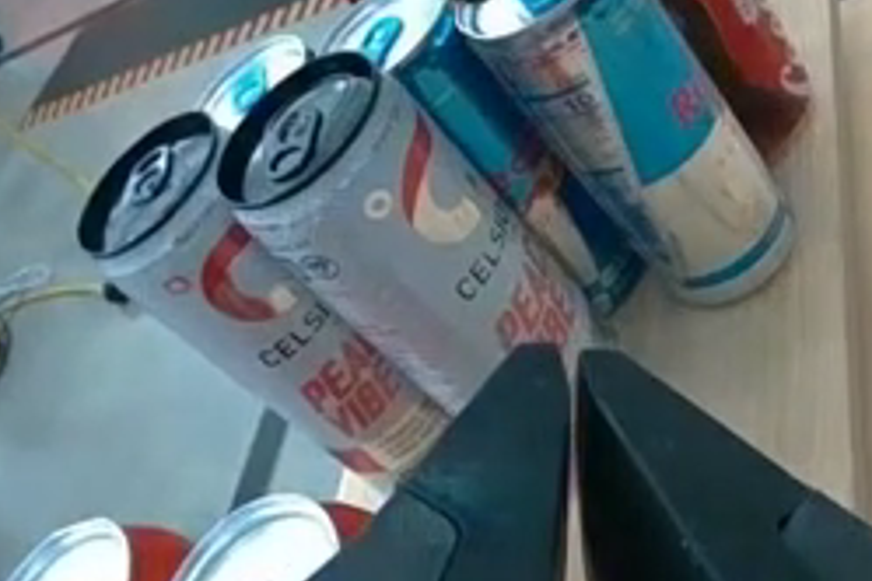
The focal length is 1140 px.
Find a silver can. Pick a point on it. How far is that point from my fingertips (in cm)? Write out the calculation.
Where the fingertips would meet: pixel (570, 394), depth ≈ 11.0 cm
Silver can: pixel (351, 183), depth ≈ 28.5 cm
Ahead = object depth - fingertip depth = 28.5 - 11.0 = 17.5 cm
Right of the fingertips ≈ -3.8 cm
Down from the fingertips ≈ -2.2 cm
Distance = sqrt(ahead^2 + right^2 + down^2) = sqrt(17.5^2 + (-3.8)^2 + (-2.2)^2) = 18.0 cm
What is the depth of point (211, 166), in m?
0.321
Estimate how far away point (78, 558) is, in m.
0.293
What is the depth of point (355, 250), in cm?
29.4
